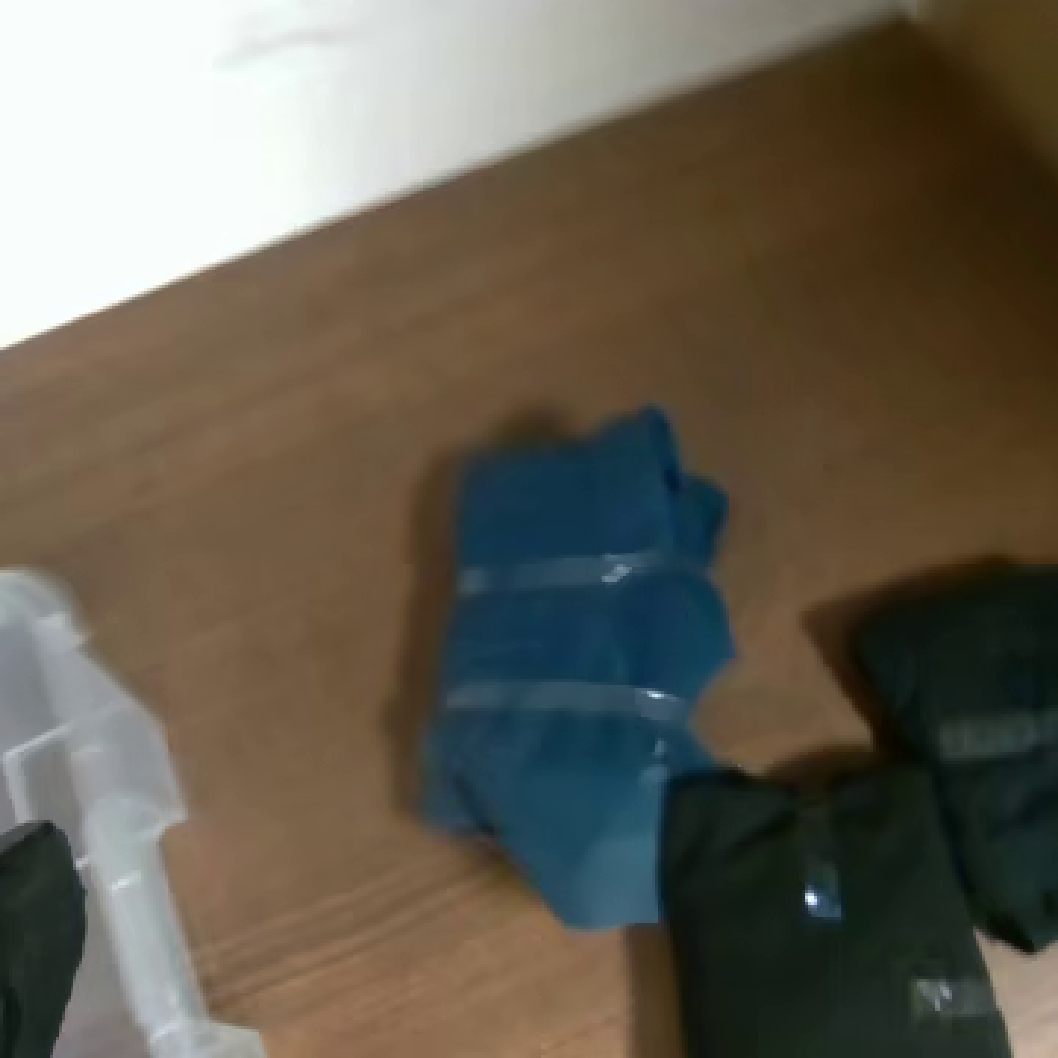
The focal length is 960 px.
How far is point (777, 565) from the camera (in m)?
0.51
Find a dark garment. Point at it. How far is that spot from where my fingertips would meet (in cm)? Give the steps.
Where the fingertips would meet: at (530, 875), depth ≈ 9.5 cm
Dark garment: at (824, 944), depth ≈ 39.4 cm
Ahead = object depth − fingertip depth = 39.4 − 9.5 = 29.9 cm
Right of the fingertips ≈ 12.1 cm
Down from the fingertips ≈ 13.9 cm
Total distance = √(ahead² + right² + down²) = √(29.9² + 12.1² + 13.9²) = 35.1 cm
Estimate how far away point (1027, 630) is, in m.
0.46
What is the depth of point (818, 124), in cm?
64.2
